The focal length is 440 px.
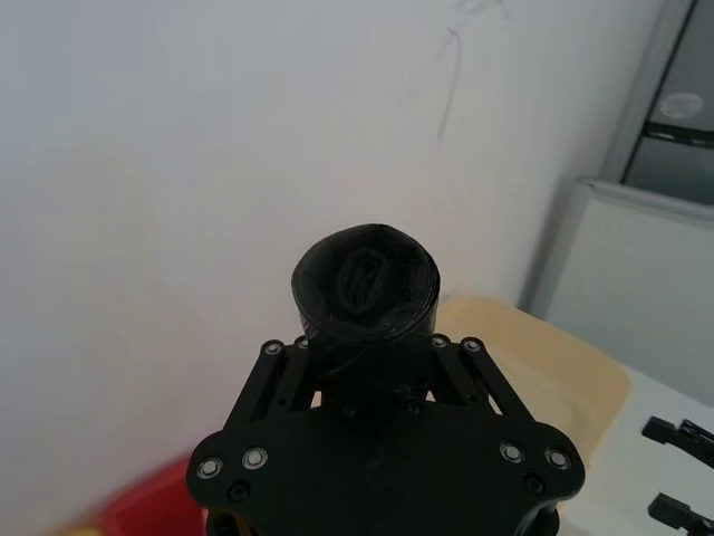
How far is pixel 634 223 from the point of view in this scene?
0.804 meters

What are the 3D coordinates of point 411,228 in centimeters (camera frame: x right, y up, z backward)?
(6.6, 4.9, -52.4)

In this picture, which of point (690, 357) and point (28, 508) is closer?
point (28, 508)

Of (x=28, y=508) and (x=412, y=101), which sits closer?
(x=28, y=508)

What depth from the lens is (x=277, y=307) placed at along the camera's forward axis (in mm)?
399

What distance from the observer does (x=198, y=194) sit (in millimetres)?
297

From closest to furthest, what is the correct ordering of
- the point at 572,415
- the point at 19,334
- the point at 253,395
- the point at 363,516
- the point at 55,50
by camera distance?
the point at 363,516, the point at 253,395, the point at 55,50, the point at 19,334, the point at 572,415

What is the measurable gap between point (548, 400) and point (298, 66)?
0.552 meters

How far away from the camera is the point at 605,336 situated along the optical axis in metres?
0.880

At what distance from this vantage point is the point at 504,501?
93mm

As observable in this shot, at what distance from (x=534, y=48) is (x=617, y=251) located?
450 mm

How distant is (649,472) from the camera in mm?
594

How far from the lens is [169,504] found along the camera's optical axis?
0.352 meters

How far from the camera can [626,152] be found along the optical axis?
3.089 feet

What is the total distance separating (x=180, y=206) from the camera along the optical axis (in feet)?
0.952

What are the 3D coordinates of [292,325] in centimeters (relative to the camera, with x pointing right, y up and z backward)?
(-6.1, -5.4, -42.5)

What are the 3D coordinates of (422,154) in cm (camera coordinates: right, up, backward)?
(7.3, 12.7, -48.4)

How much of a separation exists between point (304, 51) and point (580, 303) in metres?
0.791

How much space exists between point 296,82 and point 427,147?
20.3cm

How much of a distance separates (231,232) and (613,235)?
2.523 feet

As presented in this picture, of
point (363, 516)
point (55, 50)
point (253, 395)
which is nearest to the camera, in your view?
point (363, 516)

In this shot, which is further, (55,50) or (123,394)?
(123,394)

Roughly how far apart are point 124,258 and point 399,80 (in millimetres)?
290
